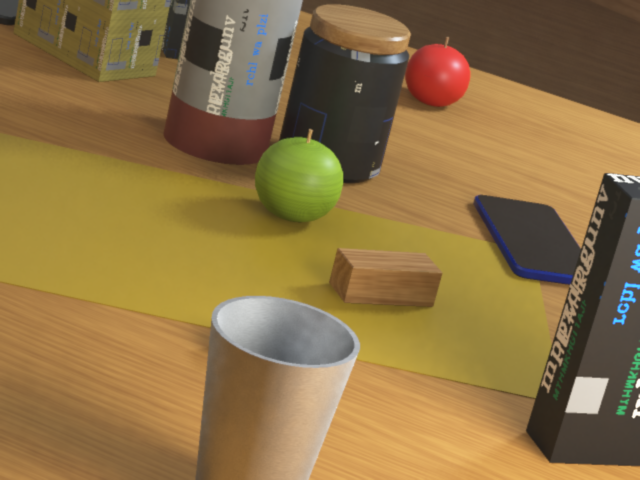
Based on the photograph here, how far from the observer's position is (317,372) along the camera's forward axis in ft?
3.151

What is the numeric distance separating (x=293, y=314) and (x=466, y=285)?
38.4 centimetres

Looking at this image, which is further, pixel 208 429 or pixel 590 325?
pixel 590 325

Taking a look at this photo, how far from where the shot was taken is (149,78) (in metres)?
1.665

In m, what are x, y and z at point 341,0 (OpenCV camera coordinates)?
(0.055, -0.610, 4.749)

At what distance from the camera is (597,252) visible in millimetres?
1124

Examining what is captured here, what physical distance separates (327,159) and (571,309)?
0.314 meters

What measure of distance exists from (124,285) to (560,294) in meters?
0.353

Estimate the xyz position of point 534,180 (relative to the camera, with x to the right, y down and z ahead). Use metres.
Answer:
(0.189, -0.052, 1.646)

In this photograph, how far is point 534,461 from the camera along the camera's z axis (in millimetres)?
1158

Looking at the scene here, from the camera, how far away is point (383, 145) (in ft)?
5.041

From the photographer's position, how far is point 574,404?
1.145 meters

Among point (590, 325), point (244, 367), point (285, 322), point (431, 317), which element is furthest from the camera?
point (431, 317)

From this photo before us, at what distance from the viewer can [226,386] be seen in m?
0.973

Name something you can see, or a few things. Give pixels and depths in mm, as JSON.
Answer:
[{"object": "phone", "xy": [530, 238], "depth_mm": 1486}]

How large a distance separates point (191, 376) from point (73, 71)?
1.797 feet

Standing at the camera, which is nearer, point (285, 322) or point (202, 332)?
point (285, 322)

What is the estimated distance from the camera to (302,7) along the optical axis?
4.606 m
